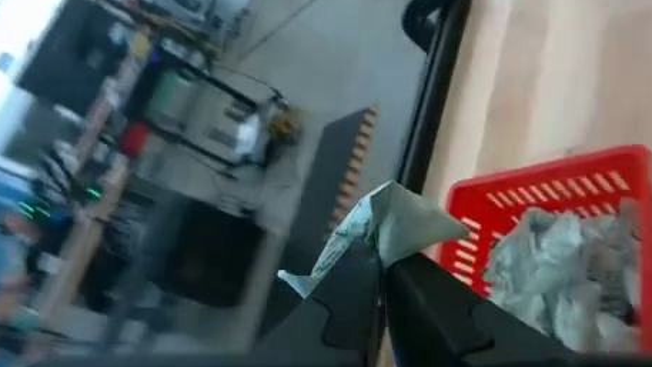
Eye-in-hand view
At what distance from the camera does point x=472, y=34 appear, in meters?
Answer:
Estimated at 0.427m.
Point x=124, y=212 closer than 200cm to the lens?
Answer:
No.
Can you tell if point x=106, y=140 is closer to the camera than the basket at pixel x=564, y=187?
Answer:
No.
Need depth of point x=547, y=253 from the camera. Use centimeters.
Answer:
Its depth is about 24.2cm.
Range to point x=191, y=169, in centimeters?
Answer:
Roughly 377.0cm.
